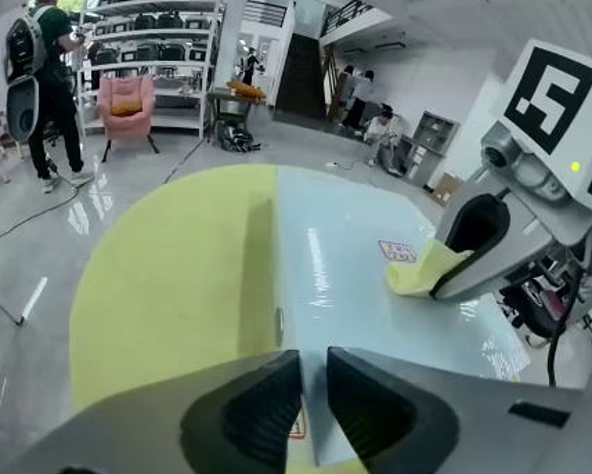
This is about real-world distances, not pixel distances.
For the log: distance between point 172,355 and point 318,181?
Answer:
22.8 cm.
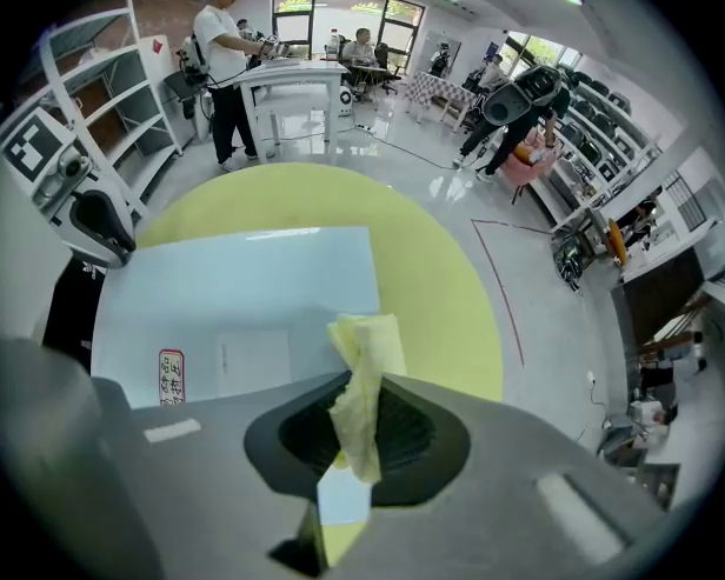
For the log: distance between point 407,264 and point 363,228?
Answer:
8.5 cm.
